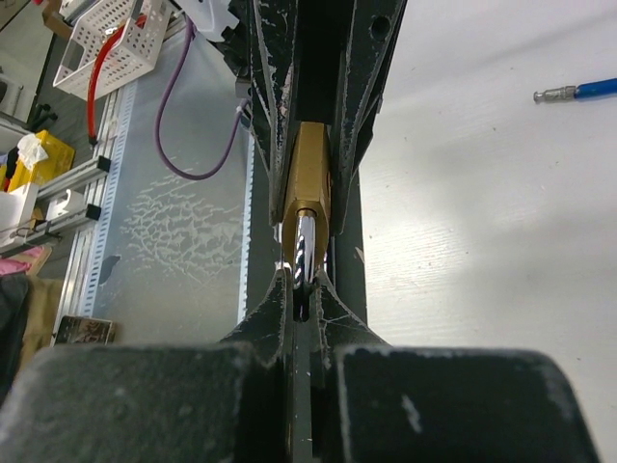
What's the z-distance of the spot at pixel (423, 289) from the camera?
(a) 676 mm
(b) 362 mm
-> (b) 362 mm
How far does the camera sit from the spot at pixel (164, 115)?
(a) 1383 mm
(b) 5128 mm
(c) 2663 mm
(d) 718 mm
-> (d) 718 mm
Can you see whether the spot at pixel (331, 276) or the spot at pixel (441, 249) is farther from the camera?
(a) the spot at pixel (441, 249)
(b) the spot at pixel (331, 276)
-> (b) the spot at pixel (331, 276)
